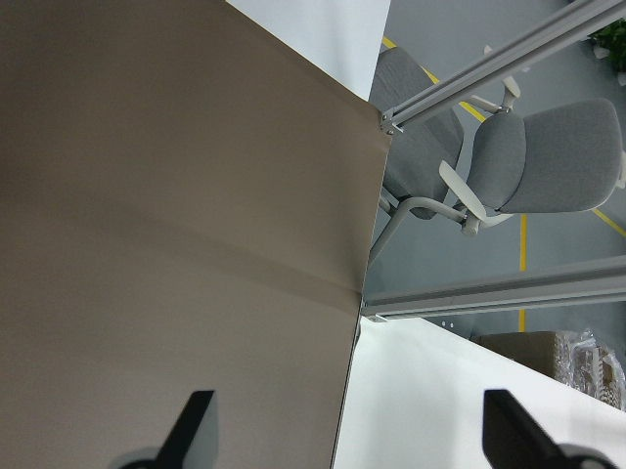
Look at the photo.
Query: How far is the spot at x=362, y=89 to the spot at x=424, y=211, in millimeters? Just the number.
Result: 545
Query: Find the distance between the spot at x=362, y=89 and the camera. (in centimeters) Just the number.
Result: 75.1
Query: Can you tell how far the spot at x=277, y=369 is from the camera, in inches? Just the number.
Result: 20.5
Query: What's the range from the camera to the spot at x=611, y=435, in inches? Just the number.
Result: 36.6
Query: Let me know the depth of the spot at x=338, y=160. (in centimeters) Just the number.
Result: 64.5
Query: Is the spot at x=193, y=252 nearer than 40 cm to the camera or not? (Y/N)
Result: N
